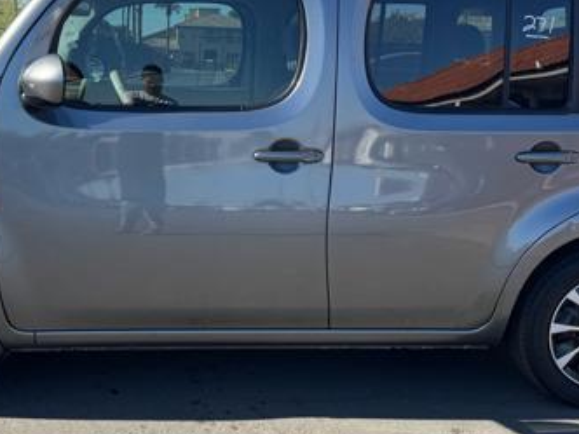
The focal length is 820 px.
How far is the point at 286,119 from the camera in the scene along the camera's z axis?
11.1 feet

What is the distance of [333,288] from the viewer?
352 centimetres

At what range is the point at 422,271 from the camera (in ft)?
11.7

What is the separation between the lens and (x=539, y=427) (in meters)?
3.73

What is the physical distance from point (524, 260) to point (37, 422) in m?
2.19

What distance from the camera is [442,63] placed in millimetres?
3564

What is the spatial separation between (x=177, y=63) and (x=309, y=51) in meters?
0.56

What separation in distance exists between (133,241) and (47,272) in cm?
38

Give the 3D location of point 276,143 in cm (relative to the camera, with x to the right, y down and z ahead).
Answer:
(-6, -30, 336)

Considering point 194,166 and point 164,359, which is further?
point 164,359

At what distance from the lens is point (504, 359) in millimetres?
4543

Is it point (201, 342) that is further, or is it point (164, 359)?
point (164, 359)

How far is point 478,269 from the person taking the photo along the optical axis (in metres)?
3.61

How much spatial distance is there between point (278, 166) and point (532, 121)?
3.64ft

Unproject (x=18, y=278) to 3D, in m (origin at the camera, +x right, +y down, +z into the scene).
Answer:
(-1.12, 0.25, 3.32)

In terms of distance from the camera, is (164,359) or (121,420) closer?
(121,420)

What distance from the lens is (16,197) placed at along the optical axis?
3250 mm

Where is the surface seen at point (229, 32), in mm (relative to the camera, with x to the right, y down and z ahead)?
(-257, -787, 3476)

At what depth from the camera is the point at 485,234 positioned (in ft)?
11.8

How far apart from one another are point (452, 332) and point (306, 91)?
1.24m

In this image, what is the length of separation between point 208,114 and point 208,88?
135mm
